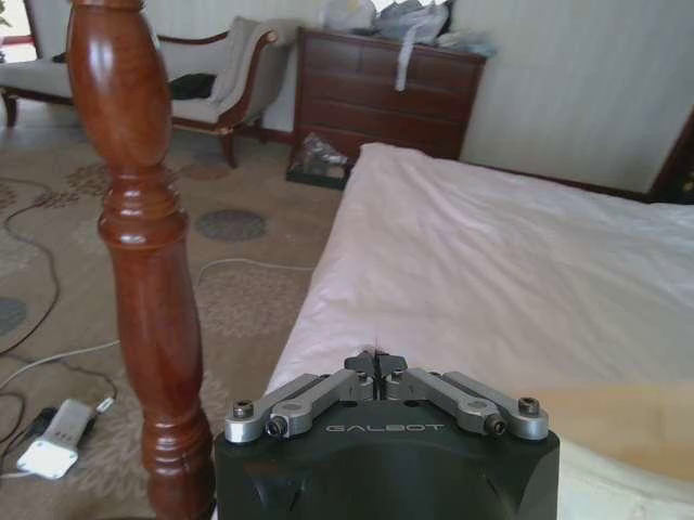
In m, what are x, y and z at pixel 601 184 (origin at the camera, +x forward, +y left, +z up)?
(3.341, -1.977, 0.634)

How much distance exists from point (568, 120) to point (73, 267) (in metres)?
3.272

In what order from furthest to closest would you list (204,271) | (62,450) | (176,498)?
1. (204,271)
2. (62,450)
3. (176,498)

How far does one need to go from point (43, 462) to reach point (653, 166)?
3.949 meters

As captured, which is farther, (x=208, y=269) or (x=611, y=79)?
(x=611, y=79)

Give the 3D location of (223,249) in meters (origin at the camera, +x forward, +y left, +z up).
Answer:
(1.973, 0.581, 0.072)

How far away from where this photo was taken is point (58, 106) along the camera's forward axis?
3409mm

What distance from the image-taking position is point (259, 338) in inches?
59.26

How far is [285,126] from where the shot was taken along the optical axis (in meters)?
3.395

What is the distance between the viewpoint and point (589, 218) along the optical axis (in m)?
1.243

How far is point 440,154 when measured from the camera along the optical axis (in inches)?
113.88

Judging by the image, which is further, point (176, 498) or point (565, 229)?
point (565, 229)

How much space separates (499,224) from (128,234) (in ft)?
2.944

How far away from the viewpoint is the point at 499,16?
287.2 centimetres

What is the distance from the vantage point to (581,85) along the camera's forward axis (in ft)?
9.897

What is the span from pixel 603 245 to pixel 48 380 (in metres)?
1.575

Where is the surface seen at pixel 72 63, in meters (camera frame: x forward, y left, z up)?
(0.341, 0.224, 0.163)

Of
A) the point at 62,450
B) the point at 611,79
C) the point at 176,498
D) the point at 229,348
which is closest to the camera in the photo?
the point at 176,498

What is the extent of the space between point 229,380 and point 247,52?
1.988m

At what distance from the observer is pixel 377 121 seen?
2.838 meters

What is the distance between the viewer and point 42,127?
2992mm

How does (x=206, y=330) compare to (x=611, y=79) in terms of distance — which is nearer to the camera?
(x=206, y=330)

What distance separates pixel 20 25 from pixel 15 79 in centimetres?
223.1
